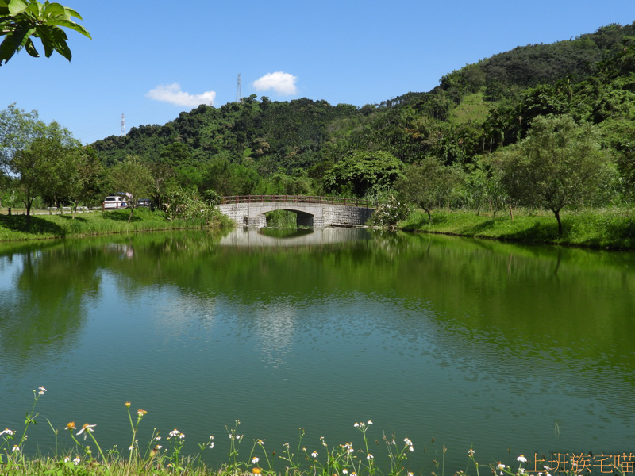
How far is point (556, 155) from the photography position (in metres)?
35.2

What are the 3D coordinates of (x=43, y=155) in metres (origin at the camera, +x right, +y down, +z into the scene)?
(-20.42, -6.18, 36.72)

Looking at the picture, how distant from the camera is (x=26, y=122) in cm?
3728

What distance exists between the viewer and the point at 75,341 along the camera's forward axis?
12.4 m

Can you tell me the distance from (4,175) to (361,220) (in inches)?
1605

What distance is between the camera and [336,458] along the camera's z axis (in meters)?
5.51

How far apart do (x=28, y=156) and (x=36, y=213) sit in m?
13.9

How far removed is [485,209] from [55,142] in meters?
40.3

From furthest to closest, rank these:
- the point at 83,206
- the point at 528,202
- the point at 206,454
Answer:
the point at 83,206
the point at 528,202
the point at 206,454

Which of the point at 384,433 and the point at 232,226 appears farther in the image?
the point at 232,226

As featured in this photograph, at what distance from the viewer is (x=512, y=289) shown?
63.7ft

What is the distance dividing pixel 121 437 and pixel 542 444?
6.15 meters

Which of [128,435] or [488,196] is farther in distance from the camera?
[488,196]

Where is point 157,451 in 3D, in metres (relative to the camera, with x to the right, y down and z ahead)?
(-1.68, 2.24, 5.19)

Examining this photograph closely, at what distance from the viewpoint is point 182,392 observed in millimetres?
9102

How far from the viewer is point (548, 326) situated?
13797 mm

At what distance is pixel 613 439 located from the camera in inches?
285

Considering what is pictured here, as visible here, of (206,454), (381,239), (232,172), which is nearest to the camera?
(206,454)

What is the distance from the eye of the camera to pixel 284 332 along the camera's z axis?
43.7ft

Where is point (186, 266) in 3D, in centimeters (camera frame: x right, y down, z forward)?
(-698, 150, 2620)

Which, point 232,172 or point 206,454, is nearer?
point 206,454

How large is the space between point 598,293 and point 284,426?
1526 cm

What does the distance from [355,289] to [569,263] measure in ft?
44.8
